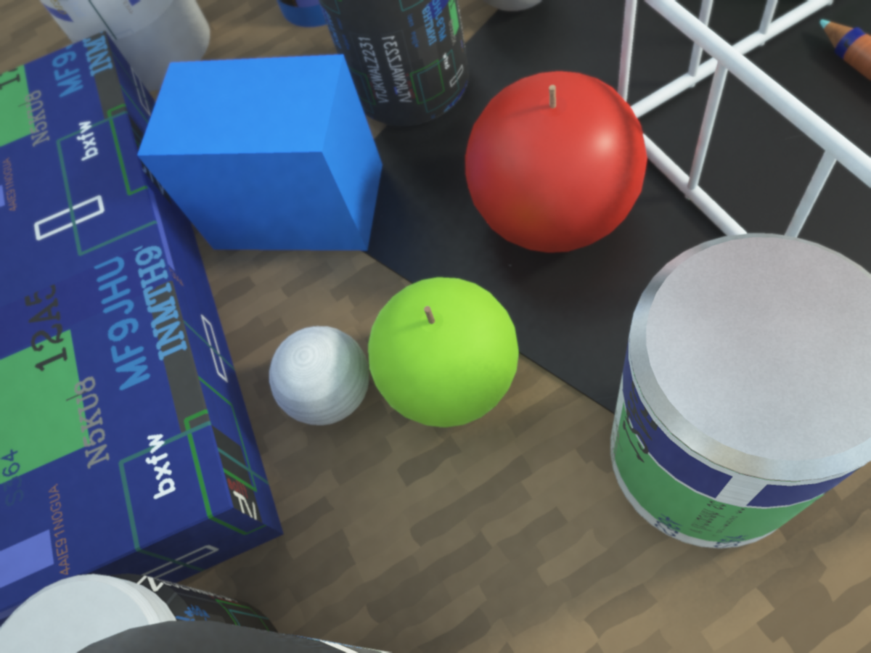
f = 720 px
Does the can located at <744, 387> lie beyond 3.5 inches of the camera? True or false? true
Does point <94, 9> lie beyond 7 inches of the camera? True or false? true
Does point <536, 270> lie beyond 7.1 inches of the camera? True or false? true
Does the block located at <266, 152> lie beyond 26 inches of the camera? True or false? false
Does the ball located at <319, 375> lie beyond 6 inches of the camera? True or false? true
